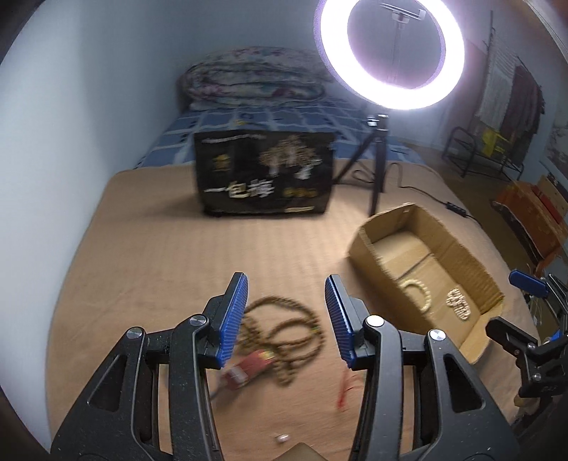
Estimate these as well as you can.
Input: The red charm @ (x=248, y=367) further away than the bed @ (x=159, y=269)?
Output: no
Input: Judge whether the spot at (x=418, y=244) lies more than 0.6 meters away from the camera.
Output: no
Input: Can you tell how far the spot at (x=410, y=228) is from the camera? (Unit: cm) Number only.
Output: 37.5
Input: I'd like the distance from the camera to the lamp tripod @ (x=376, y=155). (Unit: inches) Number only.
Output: 14.6
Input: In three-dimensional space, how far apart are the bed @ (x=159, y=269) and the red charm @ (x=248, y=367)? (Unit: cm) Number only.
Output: 20.6
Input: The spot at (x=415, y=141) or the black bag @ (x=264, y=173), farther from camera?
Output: spot at (x=415, y=141)
